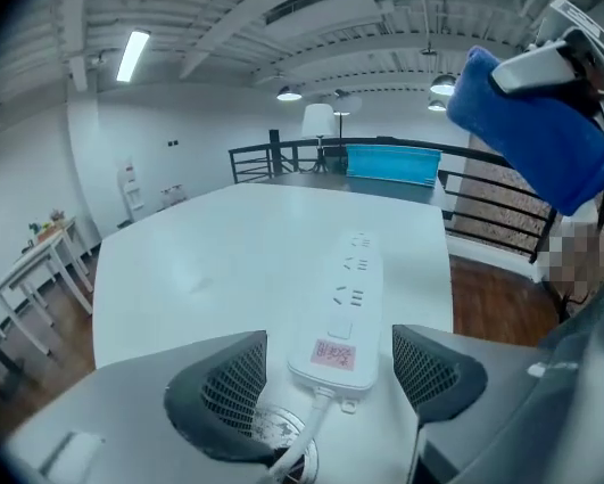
Operator: Find a white power strip. Give the pixel, then the depth in centimetres.
Robot: x=350, y=311, 9.3 centimeters
Operator: Please identify which of the spot at x=216, y=197 and the spot at x=322, y=179 is nearest the camera.
Robot: The spot at x=216, y=197
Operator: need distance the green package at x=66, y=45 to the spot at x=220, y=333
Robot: Not visible
Operator: Where in the image do you see a white table, and how far from the camera (in centimetres)?
Robot: x=217, y=268, 22.5 centimeters
Operator: What's the range from the camera to the spot at x=423, y=198?
Robot: Roughly 42.8 centimeters
